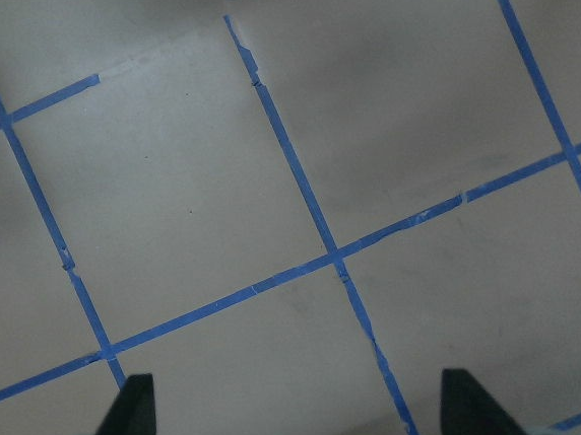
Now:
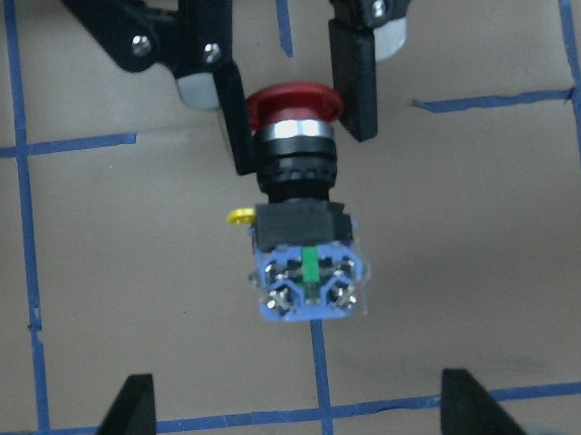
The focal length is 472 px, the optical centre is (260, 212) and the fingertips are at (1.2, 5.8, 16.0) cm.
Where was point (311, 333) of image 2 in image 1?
[302, 194]
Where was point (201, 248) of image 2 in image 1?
[186, 154]
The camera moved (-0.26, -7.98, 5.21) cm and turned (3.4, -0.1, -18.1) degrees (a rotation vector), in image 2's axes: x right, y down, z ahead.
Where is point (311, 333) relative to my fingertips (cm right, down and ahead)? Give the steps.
Same point in image 1: (302, 194)
Lens distortion: small
Corrected for the turn = (302, 194) rotated by (-3.4, 0.1, 18.1) degrees = (302, 236)
Disparity in y = 236 - 333 = -97 px
Pixels from centre = 236 - 212 = 24 px
Depth = (focal length * move down - pixels from centre * move ahead) / disparity = (472 * (-7.98) - 24 * 5.21) / (-97) = (-3766.56 - 125.04) / (-97) = -3891.6 / (-97) = 40.1 cm
Right of the camera = (x - centre x) * depth / focal length = (311 - 260) * 40.1 / 472 = 4.3 cm
Down from the camera = (y - centre y) * depth / focal length = (333 - 212) * 40.1 / 472 = 10.3 cm
Offset = (right, down, depth) - fingertips = (4.3, 10.3, 40.1) - (1.2, 5.8, 16.0) = (3.1, 4.5, 24.1) cm
Would the fingertips close on that exact spot? no
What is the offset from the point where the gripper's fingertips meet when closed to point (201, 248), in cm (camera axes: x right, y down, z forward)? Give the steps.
Same point in image 1: (186, 154)
Lens distortion: small
Corrected for the turn = (186, 154) rotated by (-3.4, 0.1, 18.1) degrees = (204, 162)
Disparity in y = 162 - 248 = -86 px
Pixels from centre = 162 - 212 = -50 px
Depth = (focal length * move down - pixels from centre * move ahead) / disparity = (472 * (-7.98) - (-50) * 5.21) / (-86) = (-3766.56 - (-260.5)) / (-86) = -3506.06 / (-86) = 40.8 cm
Right of the camera = (x - centre x) * depth / focal length = (201 - 260) * 40.8 / 472 = -5.1 cm
Down from the camera = (y - centre y) * depth / focal length = (248 - 212) * 40.8 / 472 = 3.1 cm
Offset = (right, down, depth) - fingertips = (-5.1, 3.1, 40.8) - (1.2, 5.8, 16.0) = (-6.3, -2.7, 24.8) cm
Would the fingertips close on that exact spot? no
